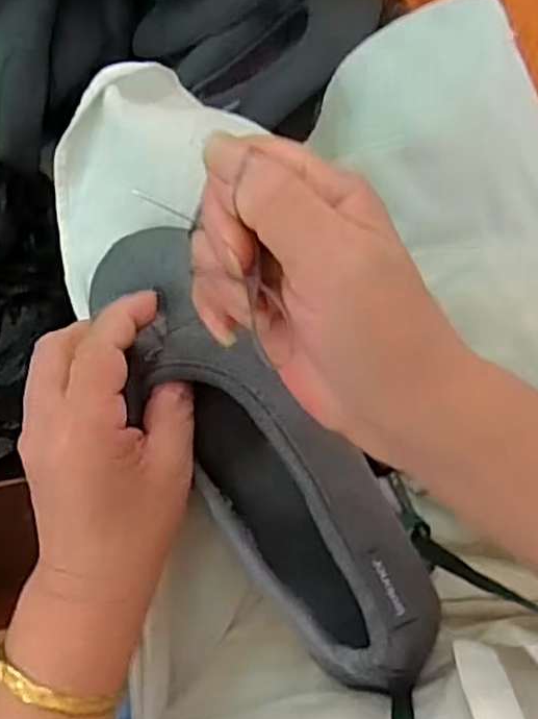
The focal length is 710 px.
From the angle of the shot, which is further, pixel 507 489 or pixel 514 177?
pixel 514 177

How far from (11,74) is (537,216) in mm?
505

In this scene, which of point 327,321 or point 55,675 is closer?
point 327,321

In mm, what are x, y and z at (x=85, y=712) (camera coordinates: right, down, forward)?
(-78, 148, 312)

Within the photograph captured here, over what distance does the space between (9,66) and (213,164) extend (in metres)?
0.52

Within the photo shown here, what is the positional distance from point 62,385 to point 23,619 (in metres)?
0.11

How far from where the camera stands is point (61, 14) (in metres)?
0.68

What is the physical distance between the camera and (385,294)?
0.22 meters

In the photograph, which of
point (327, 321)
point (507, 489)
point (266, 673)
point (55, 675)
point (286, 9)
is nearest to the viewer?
point (327, 321)

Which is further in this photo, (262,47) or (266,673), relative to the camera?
(262,47)

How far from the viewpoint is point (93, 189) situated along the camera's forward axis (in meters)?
0.39

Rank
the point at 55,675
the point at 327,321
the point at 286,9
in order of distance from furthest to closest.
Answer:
the point at 286,9 > the point at 55,675 > the point at 327,321

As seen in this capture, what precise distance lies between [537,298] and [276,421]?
6.21 inches

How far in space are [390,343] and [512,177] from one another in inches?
7.62

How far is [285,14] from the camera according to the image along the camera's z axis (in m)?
0.66

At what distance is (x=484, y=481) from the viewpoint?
10.53 inches

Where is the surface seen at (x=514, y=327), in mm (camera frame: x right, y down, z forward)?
(129, -17, 373)

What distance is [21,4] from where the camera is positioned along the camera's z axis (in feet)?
2.10

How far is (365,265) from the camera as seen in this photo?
0.708 feet

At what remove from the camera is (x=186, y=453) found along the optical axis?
0.33 meters

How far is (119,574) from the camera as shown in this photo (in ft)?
1.03

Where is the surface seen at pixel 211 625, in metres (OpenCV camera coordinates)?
(-0.030, 0.140, 0.389)

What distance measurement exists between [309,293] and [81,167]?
228 millimetres
